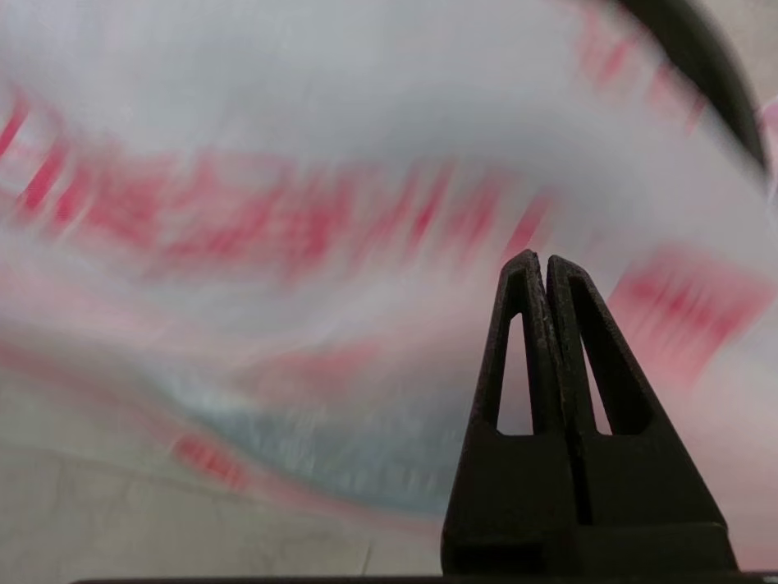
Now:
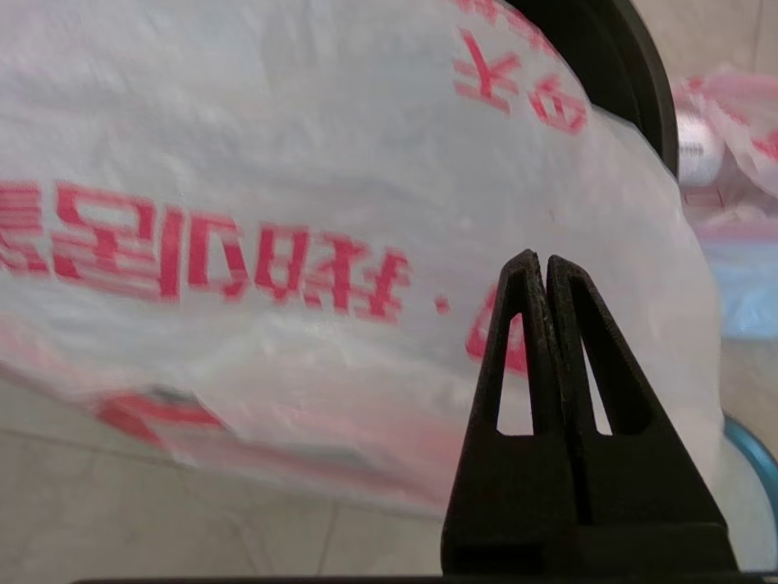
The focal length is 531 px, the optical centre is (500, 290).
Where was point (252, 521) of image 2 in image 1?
[286, 553]
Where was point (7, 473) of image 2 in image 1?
[43, 496]
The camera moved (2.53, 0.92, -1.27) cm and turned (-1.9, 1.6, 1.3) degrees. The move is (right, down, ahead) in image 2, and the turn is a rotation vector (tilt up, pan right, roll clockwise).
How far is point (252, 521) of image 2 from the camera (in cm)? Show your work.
Same point in image 1: (286, 553)
Lens distortion: small
With the camera's turn undone = (286, 553) rotated by (1.9, -1.6, -1.3) degrees = (278, 539)
Disparity in x = 278 − 252 = 26 px
Pixels from centre = 278 − 500 = -222 px
Depth = (focal length × move right − pixels from centre × move ahead) / disparity = (531 × 2.53 − (-222) × (-1.27)) / 26 = (1343.43 − 281.94) / 26 = 1061.49 / 26 = 40.8 cm
